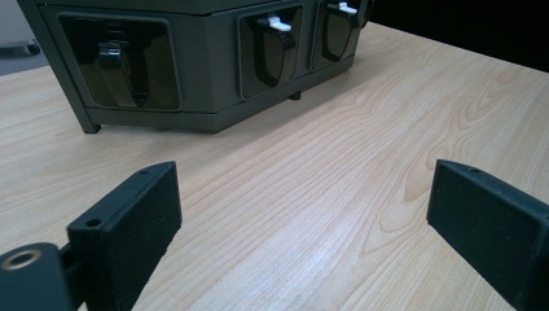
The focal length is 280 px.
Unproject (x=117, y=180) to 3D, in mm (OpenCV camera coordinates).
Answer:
(-158, 25, 281)

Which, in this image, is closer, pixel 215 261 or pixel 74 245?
pixel 74 245

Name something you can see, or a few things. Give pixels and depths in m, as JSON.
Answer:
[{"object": "rack", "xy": [206, 97], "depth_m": 0.305}]

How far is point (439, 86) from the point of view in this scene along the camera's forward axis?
0.47 metres

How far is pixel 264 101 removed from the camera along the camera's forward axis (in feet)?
1.24

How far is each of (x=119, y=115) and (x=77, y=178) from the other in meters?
0.08

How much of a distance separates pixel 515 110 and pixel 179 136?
1.598ft

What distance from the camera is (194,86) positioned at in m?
0.30

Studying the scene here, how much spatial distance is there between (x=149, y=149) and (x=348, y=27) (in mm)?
295

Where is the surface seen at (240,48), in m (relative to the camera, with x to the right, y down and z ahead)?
(-0.037, -0.113, 0.295)

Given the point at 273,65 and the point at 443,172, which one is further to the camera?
the point at 273,65

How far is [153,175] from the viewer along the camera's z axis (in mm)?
85

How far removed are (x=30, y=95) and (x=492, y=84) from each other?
72.8 cm

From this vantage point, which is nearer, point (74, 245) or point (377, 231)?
point (74, 245)

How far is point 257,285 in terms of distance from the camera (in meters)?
0.21

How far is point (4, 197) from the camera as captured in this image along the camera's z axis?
259 millimetres

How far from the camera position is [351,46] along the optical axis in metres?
0.43

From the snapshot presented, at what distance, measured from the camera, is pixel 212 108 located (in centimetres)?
31.4
